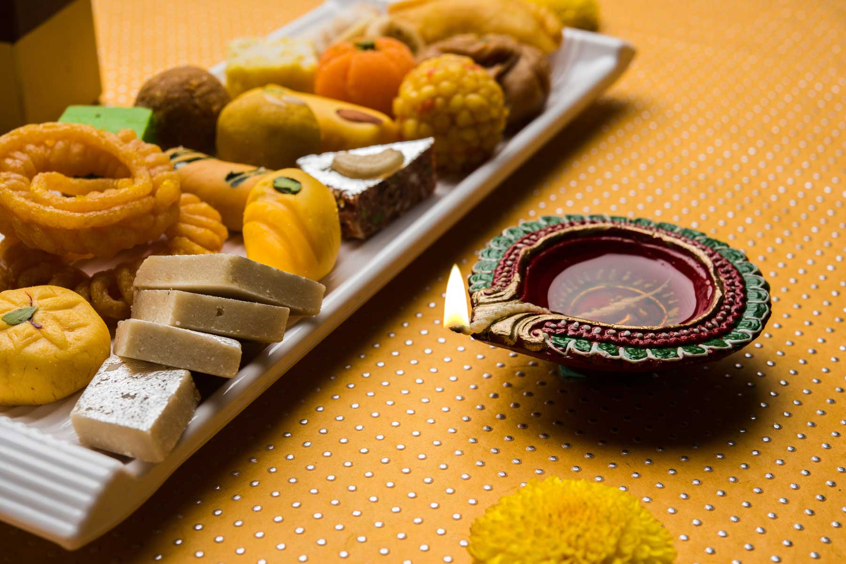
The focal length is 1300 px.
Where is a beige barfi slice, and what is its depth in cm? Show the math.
Position in the image: (231, 281)
Opposite edges: (138, 269), (322, 294)
Span in the image = √((322 - 138)² + (294 - 269)²) = 186 px
Physical span ≈ 5.3 cm
Depth = focal length × physical span / span in the image = 1300 × 5.3 / 186 = 37.0 cm
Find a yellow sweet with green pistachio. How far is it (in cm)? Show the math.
Position in the image: (293, 224)
Opposite edges: (267, 176), (320, 278)
Span in the image = √((320 - 267)² + (278 - 176)²) = 115 px
Physical span ≈ 3.6 cm
Depth = focal length × physical span / span in the image = 1300 × 3.6 / 115 = 40.7 cm
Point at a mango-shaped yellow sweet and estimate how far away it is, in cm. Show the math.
Position in the image: (343, 122)
Opposite edges: (264, 89), (394, 140)
Span in the image = √((394 - 264)² + (140 - 89)²) = 140 px
Physical span ≈ 5.2 cm
Depth = focal length × physical span / span in the image = 1300 × 5.2 / 140 = 48.3 cm
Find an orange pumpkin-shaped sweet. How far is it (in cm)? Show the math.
Position in the image: (364, 72)
Opposite edges: (315, 80), (414, 63)
Span in the image = √((414 - 315)² + (80 - 63)²) = 100 px
Physical span ≈ 3.9 cm
Depth = focal length × physical span / span in the image = 1300 × 3.9 / 100 = 50.7 cm
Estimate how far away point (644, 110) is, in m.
0.57
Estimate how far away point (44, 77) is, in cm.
51.4
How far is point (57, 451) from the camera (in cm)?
33.5
